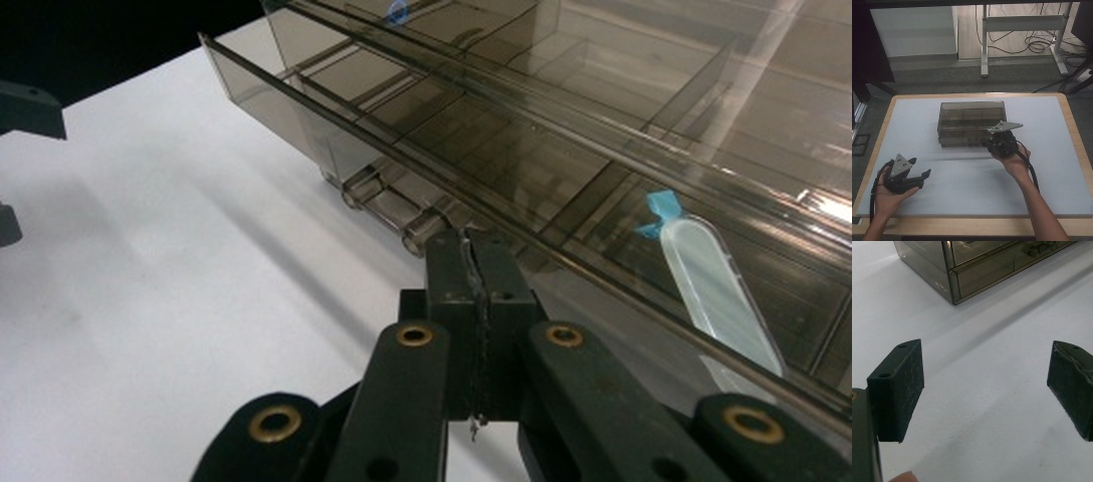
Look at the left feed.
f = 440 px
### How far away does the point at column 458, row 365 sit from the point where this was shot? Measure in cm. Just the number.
8.0

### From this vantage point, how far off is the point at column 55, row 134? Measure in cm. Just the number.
21.4

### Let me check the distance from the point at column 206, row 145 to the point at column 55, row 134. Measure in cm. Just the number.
8.3

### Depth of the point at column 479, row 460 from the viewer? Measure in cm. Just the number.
15.6

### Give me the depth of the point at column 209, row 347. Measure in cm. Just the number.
19.5

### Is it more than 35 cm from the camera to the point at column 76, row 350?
no

